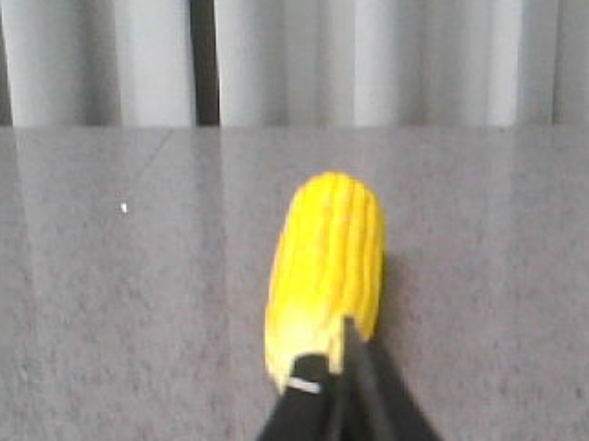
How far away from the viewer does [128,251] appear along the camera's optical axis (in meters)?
0.502

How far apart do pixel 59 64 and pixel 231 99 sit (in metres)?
0.149

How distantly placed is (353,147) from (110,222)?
22.8 centimetres

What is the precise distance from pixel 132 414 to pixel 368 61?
44.6 cm

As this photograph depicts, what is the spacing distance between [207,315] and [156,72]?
0.374 m

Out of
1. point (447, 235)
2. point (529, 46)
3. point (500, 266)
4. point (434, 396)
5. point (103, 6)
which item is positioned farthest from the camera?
point (103, 6)

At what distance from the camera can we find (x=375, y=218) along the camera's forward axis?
43.3cm

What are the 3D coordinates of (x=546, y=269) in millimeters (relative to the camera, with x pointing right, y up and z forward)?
(130, -26, 465)

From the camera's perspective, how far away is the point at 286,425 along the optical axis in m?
0.093

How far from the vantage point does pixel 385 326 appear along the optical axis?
41.0 cm

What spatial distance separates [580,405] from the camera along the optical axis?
1.133 ft

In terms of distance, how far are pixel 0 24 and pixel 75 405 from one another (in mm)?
507

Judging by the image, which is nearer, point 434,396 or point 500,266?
point 434,396

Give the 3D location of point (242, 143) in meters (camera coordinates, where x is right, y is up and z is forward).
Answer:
(-0.042, 0.062, 0.719)

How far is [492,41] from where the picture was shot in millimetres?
720

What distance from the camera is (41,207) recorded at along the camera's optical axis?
57.6cm

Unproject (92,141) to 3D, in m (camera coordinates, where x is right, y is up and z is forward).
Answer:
(-0.162, 0.063, 0.726)

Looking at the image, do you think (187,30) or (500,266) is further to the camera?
(187,30)

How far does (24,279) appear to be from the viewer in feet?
1.542

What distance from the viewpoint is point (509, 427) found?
33.2 cm

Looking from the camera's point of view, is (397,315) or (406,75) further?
(406,75)

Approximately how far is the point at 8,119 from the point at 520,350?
564mm

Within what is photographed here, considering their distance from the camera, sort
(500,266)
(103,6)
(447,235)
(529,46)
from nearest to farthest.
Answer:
(500,266)
(447,235)
(529,46)
(103,6)
